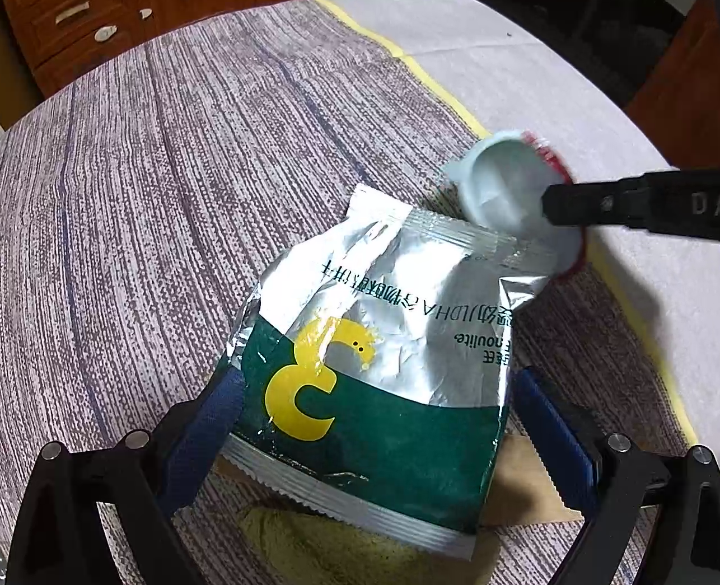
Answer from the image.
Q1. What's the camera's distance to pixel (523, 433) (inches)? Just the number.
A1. 4.8

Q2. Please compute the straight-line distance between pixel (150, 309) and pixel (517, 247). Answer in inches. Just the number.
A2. 6.3

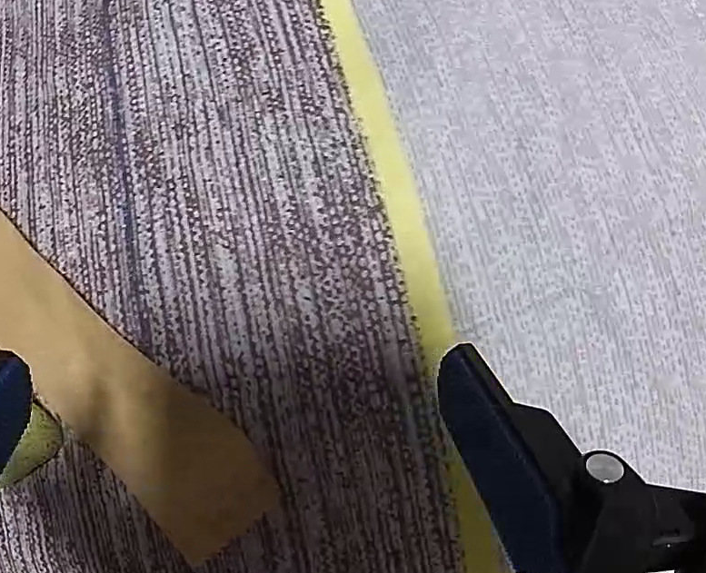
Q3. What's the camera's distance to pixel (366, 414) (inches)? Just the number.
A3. 6.2

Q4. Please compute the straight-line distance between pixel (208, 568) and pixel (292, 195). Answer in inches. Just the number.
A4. 4.7

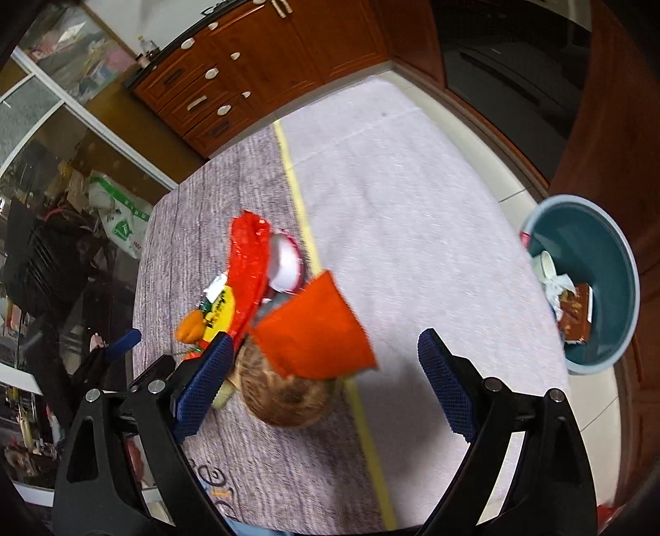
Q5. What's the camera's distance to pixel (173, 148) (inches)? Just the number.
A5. 44.1

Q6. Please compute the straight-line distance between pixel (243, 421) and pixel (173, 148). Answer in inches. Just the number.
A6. 56.6

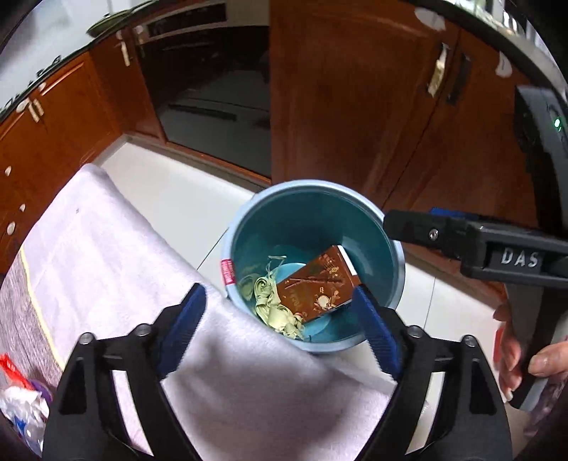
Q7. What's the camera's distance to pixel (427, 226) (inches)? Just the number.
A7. 3.7

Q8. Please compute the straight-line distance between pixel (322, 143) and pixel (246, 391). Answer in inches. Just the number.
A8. 21.4

